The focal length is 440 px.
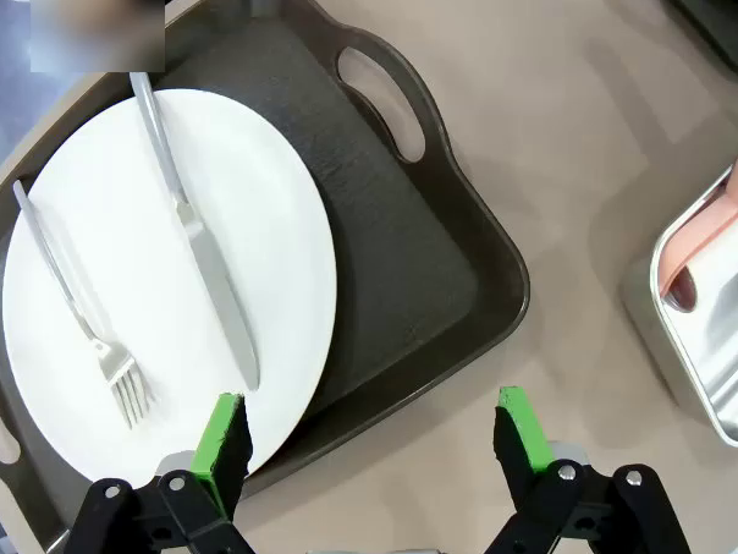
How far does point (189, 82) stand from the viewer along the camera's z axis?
271 mm

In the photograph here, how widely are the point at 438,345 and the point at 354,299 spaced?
0.052m

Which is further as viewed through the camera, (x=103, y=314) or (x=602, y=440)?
(x=103, y=314)

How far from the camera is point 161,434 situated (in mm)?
234

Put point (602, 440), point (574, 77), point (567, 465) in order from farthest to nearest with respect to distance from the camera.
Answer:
point (574, 77), point (602, 440), point (567, 465)

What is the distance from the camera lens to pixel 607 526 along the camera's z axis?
8.7cm

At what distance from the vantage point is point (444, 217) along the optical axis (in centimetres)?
23.8

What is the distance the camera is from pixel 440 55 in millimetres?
258

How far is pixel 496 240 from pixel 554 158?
2.97 inches

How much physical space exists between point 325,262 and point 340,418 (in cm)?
8.1

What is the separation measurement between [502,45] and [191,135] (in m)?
0.206

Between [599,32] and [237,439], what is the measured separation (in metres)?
0.322

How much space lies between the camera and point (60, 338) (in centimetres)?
24.9

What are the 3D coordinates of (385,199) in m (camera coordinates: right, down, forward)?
(0.009, -0.043, 0.246)

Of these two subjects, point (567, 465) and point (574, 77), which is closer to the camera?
point (567, 465)

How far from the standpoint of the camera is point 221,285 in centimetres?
23.9

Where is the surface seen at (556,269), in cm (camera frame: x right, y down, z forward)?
(10.5, -0.4, 23.5)

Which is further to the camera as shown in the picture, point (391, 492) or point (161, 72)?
point (161, 72)

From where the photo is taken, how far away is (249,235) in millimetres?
239

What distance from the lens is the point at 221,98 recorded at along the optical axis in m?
0.240

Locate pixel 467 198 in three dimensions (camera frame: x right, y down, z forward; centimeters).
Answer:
(4.9, -3.9, 21.7)

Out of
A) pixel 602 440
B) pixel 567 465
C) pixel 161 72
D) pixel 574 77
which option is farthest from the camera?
pixel 161 72

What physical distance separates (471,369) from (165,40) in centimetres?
28.6
